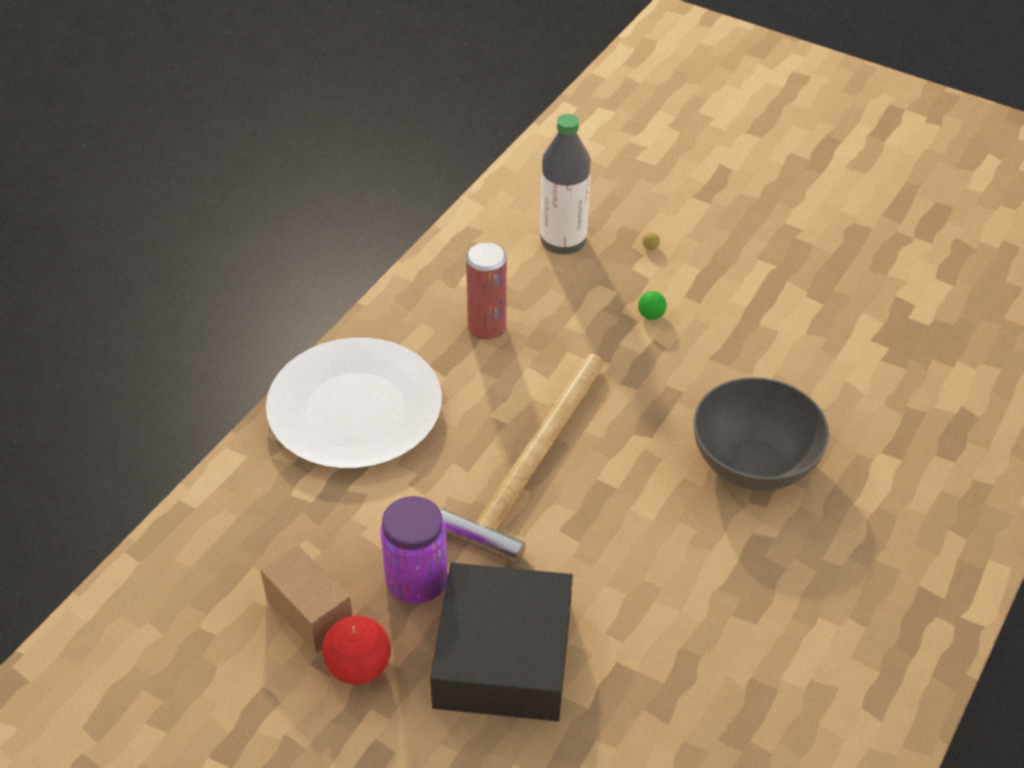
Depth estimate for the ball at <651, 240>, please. 2.05 m
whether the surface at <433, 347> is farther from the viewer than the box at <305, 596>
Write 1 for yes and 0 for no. 1
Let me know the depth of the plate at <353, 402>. 1.86 m
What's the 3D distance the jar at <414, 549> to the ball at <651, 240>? 0.68 m
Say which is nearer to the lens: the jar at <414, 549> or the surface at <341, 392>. the jar at <414, 549>
